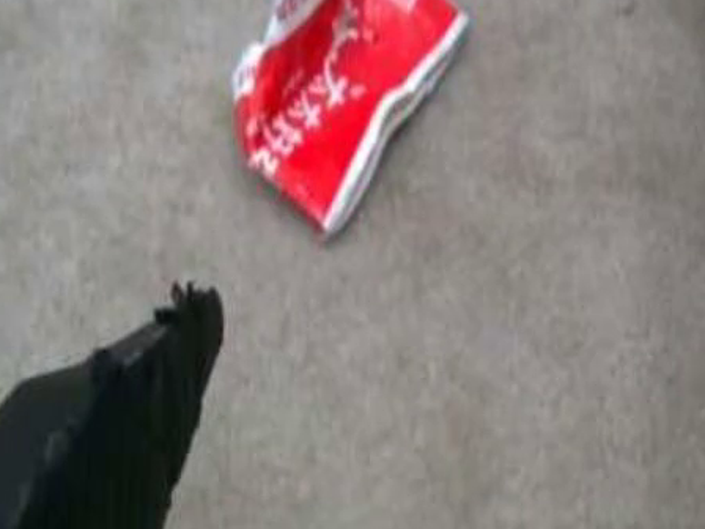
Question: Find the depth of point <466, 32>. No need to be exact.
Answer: 50 centimeters

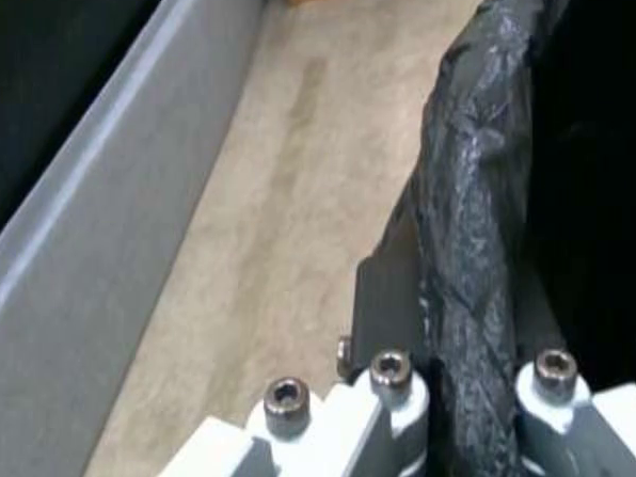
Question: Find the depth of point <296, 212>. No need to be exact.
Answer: 75 centimeters

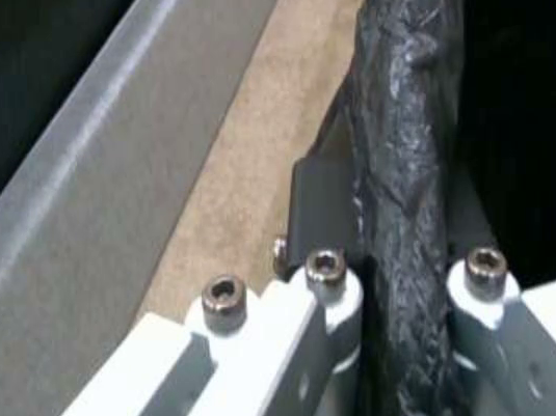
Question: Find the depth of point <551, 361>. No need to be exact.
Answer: 7 centimeters

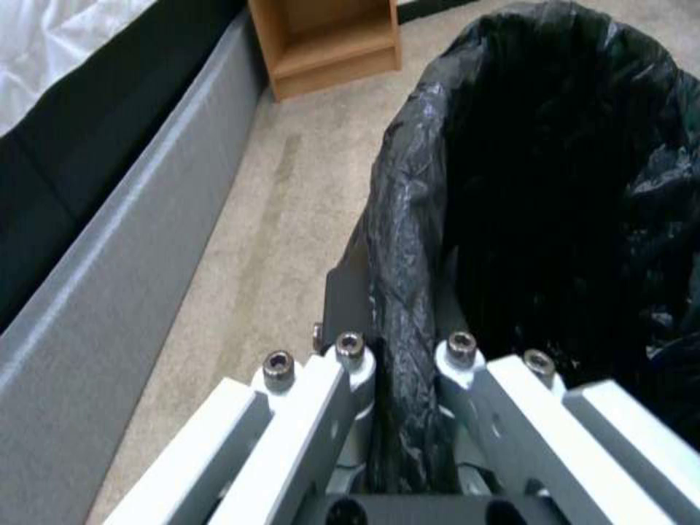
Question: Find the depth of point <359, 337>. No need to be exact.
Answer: 9 centimeters

